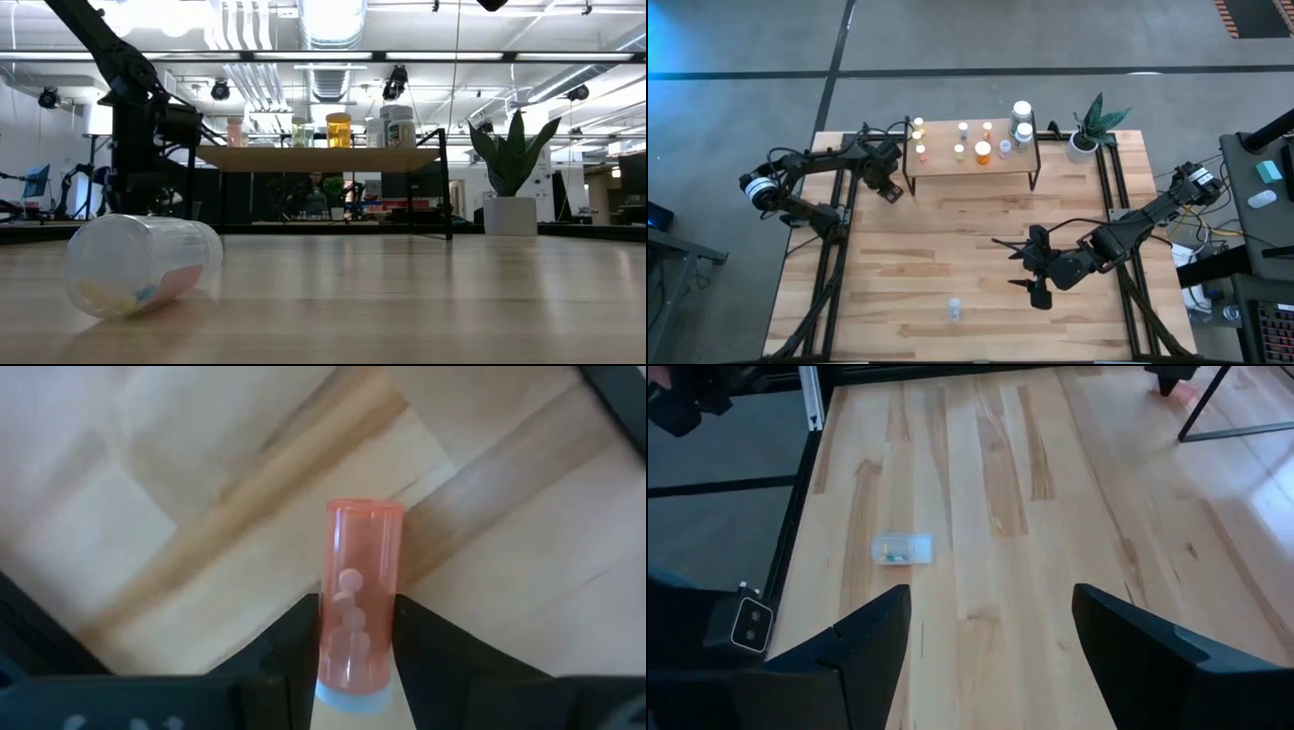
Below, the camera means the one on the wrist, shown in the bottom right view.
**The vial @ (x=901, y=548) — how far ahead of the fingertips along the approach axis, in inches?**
The vial @ (x=901, y=548): 8.9 in.

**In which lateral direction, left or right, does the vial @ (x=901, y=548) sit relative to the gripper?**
Easy: left.

